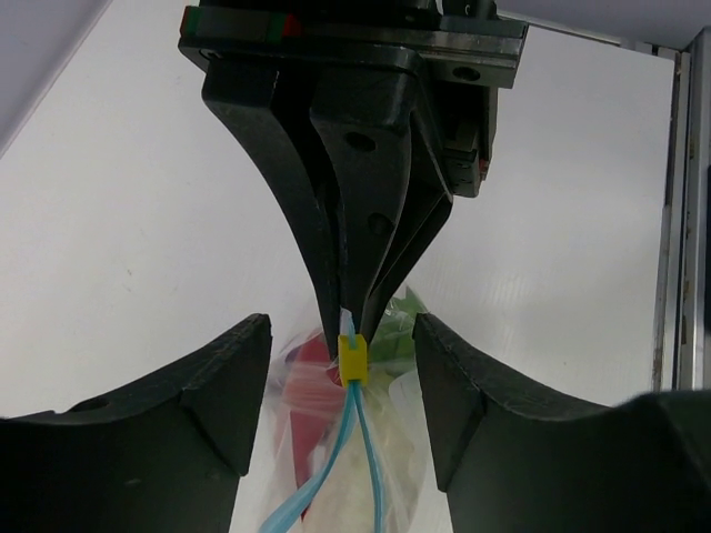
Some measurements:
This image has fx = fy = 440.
Q1. What depth would a depth sensor at the camera report for the spot at pixel (141,162) in meters? Number only.
A1. 0.463

Q2. What depth would a depth sensor at the camera report for the spot at pixel (392,190) in meters? Number only.
A2. 0.113

Q3. What depth would a depth sensor at the camera report for the spot at pixel (9,251) in meters? Number only.
A3. 0.425

